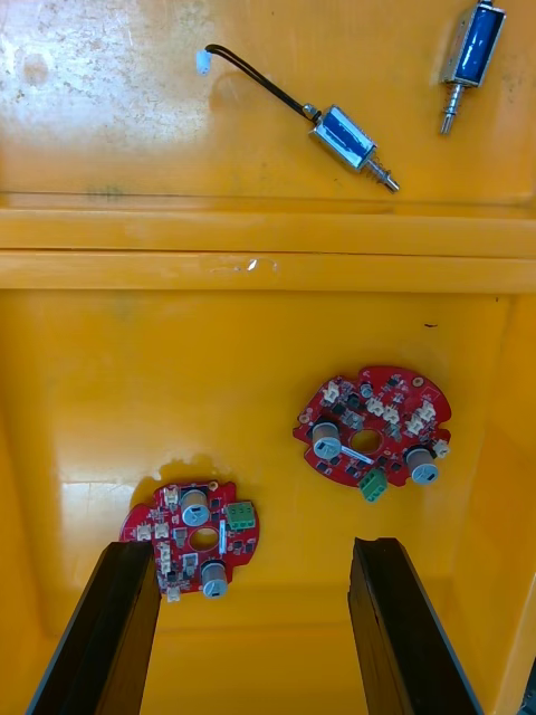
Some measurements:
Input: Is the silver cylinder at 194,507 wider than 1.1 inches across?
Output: Nope.
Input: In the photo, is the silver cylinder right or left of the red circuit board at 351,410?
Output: Left.
